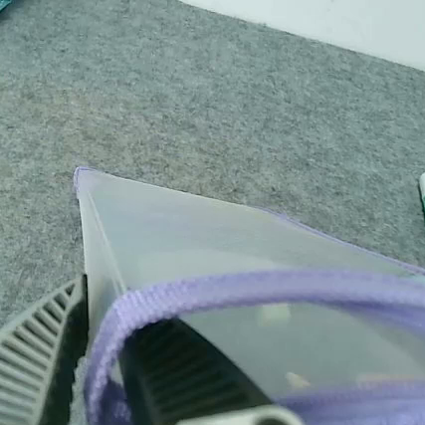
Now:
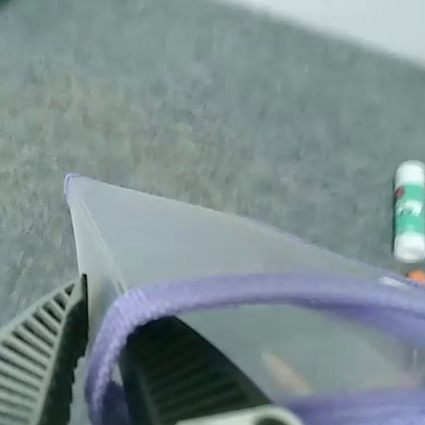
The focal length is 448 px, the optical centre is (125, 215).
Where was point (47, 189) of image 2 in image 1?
[45, 205]
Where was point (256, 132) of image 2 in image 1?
[261, 142]
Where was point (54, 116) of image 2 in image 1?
[51, 131]
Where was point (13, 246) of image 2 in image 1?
[10, 264]
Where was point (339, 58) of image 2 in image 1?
[342, 67]
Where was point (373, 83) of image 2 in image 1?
[379, 90]
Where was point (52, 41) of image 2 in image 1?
[48, 58]
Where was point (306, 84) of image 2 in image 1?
[309, 93]
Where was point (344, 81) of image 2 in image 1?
[349, 89]
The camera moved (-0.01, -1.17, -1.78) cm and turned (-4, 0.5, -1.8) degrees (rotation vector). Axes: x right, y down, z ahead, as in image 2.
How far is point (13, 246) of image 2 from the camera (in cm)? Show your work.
Same point in image 1: (10, 264)
Lens distortion: small
With the camera's turn undone = (10, 264) rotated by (4, -0.5, 1.8) degrees = (5, 229)
Disparity in y = 229 - 246 = -17 px
Pixels from centre = 229 - 215 = 14 px
Depth = (focal length * move down - pixels from centre * move ahead) / disparity = (448 * (-1.17) - 14 * (-1.78)) / (-17) = (-524.16 - (-24.92)) / (-17) = -499.24 / (-17) = 29.4 cm
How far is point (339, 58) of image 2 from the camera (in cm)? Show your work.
Same point in image 1: (342, 67)
Lens distortion: small
With the camera's turn undone = (342, 67) rotated by (4, -0.5, 1.8) degrees = (348, 39)
Disparity in y = 39 - 58 = -19 px
Pixels from centre = 39 - 215 = -176 px
Depth = (focal length * move down - pixels from centre * move ahead) / disparity = (448 * (-1.17) - (-176) * (-1.78)) / (-19) = (-524.16 - 313.28) / (-19) = -837.44 / (-19) = 44.1 cm
